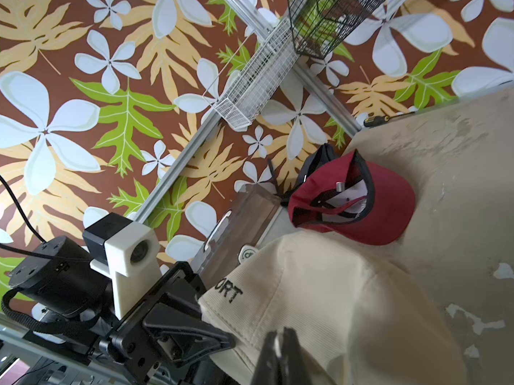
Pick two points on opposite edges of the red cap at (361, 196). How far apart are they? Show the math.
Real span ≈ 23.9 cm
Edge pixels: (303, 182), (413, 210)
Apparent span = √((413 - 303)² + (210 - 182)²) = 114 px
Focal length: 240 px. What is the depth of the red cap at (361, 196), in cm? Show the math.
Depth = focal length × real span / apparent span = 240 × 23.9 / 114 = 50.3 cm
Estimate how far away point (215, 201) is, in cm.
77.6
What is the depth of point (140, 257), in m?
0.203
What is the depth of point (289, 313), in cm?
17.4
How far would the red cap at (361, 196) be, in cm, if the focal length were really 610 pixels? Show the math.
Depth = focal length × real span / apparent span = 610 × 23.9 / 114 = 127.9 cm
